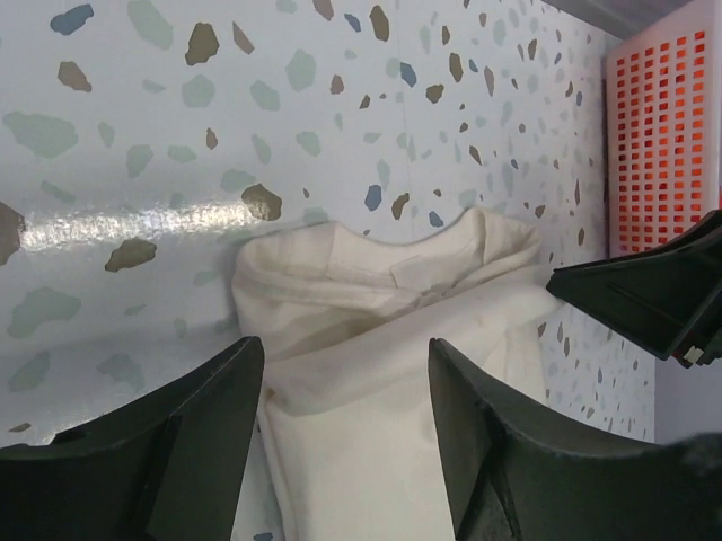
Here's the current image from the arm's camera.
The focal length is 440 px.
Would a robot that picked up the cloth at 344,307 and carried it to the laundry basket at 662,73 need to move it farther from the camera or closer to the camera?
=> farther
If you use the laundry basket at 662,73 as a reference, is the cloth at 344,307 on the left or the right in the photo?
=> left
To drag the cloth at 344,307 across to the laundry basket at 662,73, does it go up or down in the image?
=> up
